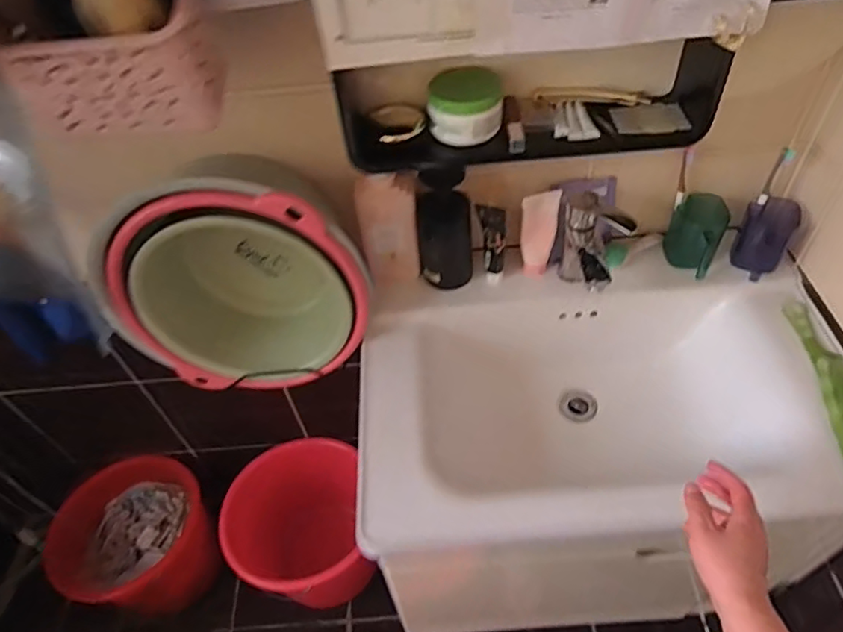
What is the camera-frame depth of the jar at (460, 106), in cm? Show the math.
Opposite edges: (465, 66), (465, 147)
Real size across the view ~ 10.4 cm
Apparent size = 147 - 66 = 81 px
Focal length ~ 580 px
Distance from the camera = focal length * real size / apparent size = 580 * 10.4 / 81 = 74.5 cm
